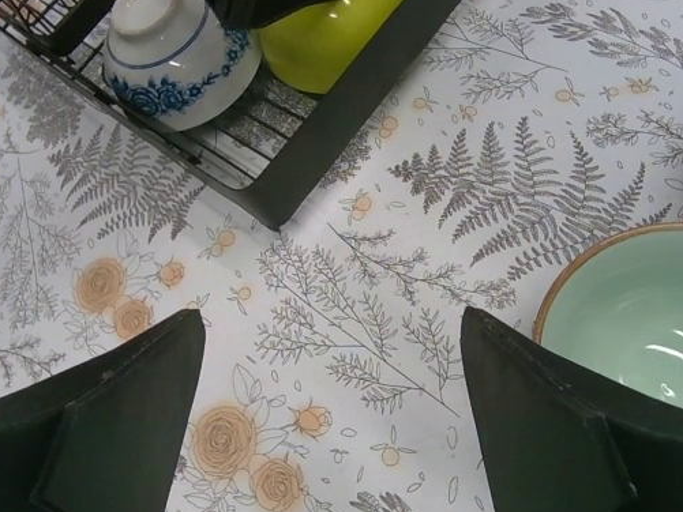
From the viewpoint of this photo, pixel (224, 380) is 31.9 cm away.
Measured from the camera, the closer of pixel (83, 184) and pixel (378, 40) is pixel (378, 40).
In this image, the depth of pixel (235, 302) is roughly 33.6 cm.
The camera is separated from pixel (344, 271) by 32.3 cm.
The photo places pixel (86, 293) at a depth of 37.0 cm.
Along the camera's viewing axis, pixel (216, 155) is 38.2 cm out.
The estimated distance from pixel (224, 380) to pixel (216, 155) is 16.0 cm.
